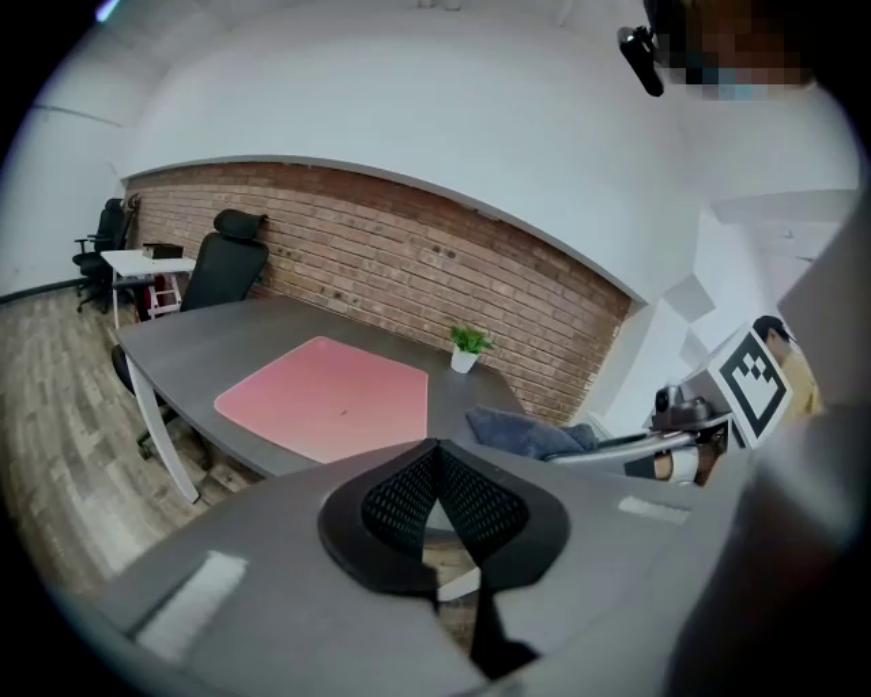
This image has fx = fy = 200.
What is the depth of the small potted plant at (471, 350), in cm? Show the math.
Actual size ~ 15.4 cm
Opposite edges: (471, 328), (471, 366)
Size in the image = 366 - 328 = 38 px
Depth = focal length * actual size / size in the image = 200 * 15.4 / 38 = 81.1 cm
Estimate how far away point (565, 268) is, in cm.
90.6
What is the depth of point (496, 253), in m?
0.892
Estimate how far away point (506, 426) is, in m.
0.159
